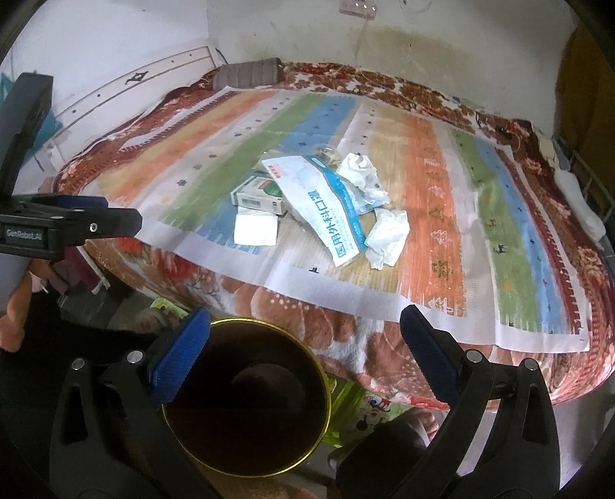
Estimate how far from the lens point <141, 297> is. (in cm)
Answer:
84.5 centimeters
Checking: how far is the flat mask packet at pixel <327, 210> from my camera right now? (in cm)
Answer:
30.2 centimeters
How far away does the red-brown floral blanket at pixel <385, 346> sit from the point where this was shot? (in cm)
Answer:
27.3 centimeters
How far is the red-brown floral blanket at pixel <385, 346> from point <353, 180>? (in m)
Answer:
0.241 meters
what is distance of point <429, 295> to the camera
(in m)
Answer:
0.298 meters
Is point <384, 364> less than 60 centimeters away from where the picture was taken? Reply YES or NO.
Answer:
YES
